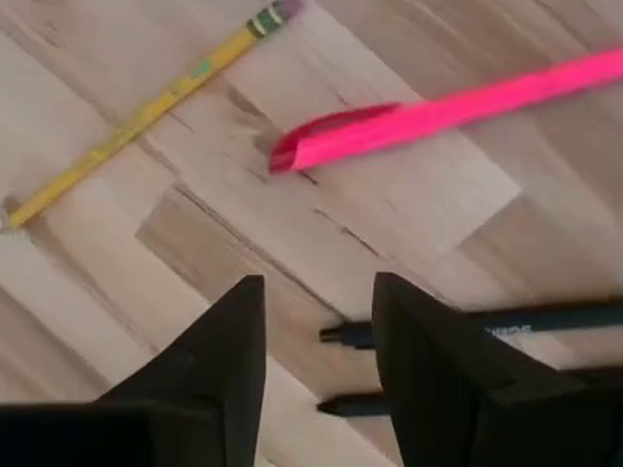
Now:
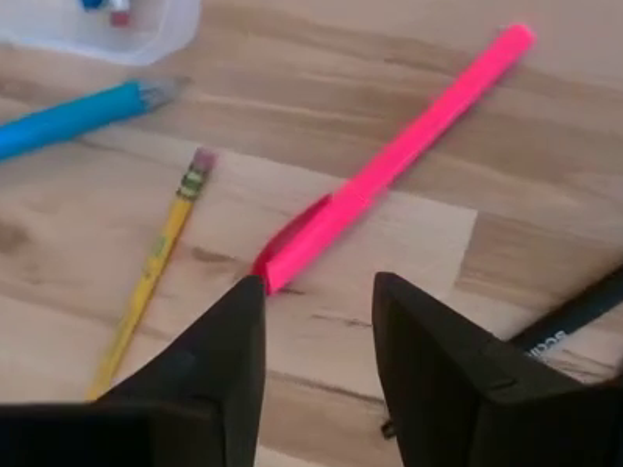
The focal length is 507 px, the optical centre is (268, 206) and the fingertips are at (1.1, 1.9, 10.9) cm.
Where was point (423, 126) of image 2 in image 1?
[528, 86]
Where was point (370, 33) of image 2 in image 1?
out of view
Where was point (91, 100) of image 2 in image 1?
out of view
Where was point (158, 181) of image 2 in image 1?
[233, 2]
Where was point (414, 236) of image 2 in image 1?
[449, 181]
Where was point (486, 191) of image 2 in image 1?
[543, 175]
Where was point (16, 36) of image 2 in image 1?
out of view
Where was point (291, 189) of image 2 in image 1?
[362, 80]
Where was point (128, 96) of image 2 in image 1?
out of view
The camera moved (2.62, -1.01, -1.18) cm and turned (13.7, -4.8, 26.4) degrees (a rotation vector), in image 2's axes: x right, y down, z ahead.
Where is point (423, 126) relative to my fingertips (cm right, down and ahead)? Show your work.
In image 1: (528, 86)
Lens distortion: small
Without the rotation = (528, 86) rotated by (-13.7, 4.8, -26.4) degrees = (513, 93)
Parallax in x = 513 - 423 = 90 px
Pixels from centre = 513 - 268 = 245 px
Depth = (focal length × move right - pixels from centre × move ahead) / parallax = (507 × 2.62 - 245 × (-1.18)) / 90 = (1328.34 - (-289.1)) / 90 = 1617.44 / 90 = 18.0 cm
Right of the camera = (x - centre x) × depth / focal length = (423 - 268) × 18.0 / 507 = 5.5 cm
Down from the camera = (y - centre y) × depth / focal length = (126 - 206) × 18.0 / 507 = -2.8 cm
From the fingertips = (right, down, depth) - fingertips = (5.5, -2.8, 18.0) - (1.1, 1.9, 10.9) = (4.4, -4.7, 7.1) cm
Would closing now pinch that exact spot? no
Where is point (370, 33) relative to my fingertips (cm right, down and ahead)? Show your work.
In image 1: out of view, so can't triangulate
Depth by eye ≈ 17.7 cm
Right of the camera = (x - centre x) × depth / focal length = (370 - 268) × 17.7 / 507 = 3.6 cm
Down from the camera = (y - centre y) × depth / focal length = (33 - 206) × 17.7 / 507 = -6.0 cm
From the fingertips = (right, down, depth) - fingertips = (3.6, -6.0, 17.7) - (1.1, 1.9, 10.9) = (2.5, -7.9, 6.8) cm
Would closing now pinch that exact spot? no
